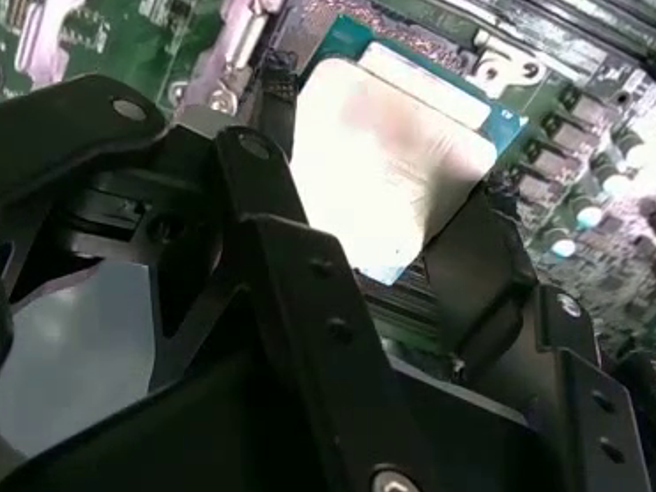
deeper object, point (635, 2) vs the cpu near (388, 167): point (635, 2)
